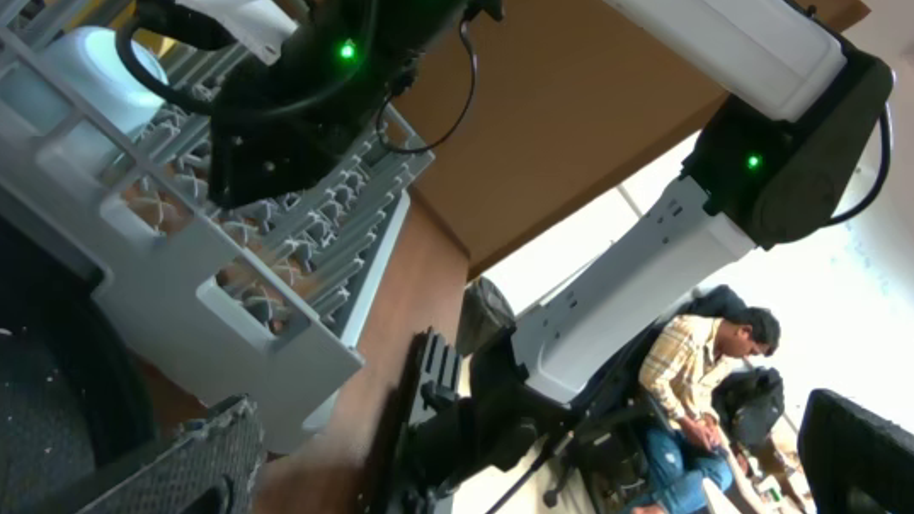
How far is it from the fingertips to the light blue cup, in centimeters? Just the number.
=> 36.3
